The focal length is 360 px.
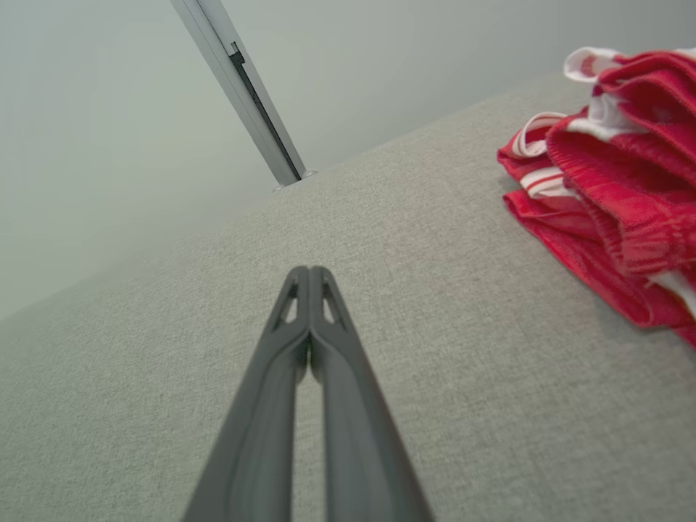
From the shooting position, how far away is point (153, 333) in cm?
27.8

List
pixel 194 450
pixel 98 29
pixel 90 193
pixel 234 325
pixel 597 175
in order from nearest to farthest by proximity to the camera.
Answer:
pixel 597 175 → pixel 194 450 → pixel 234 325 → pixel 98 29 → pixel 90 193

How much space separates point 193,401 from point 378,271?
0.142 m

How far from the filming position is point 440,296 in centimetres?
20.5

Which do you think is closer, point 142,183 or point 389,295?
point 389,295

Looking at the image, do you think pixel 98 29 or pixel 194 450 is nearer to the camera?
pixel 194 450

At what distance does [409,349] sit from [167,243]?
13.95 inches

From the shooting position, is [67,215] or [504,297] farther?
[67,215]

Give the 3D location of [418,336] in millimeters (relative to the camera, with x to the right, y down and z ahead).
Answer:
(36, 40, 191)

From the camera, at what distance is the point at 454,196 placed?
0.875 feet

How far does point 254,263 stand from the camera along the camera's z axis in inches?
11.70

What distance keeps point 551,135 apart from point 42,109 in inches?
31.02

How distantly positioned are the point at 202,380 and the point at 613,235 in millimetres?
230

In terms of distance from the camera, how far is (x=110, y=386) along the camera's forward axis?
0.249m

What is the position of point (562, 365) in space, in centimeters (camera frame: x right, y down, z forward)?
(9.1, 4.5, 15.9)

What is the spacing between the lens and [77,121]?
0.593 m

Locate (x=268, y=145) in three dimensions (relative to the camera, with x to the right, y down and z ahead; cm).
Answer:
(-15.3, -22.3, 66.8)

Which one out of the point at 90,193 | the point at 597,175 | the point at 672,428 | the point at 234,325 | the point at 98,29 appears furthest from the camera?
the point at 90,193

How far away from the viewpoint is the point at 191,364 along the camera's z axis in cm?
23.4

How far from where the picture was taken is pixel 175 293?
31.1 centimetres

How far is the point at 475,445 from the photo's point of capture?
149 mm

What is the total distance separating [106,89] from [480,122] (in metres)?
0.612

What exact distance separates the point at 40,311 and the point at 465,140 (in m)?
0.563
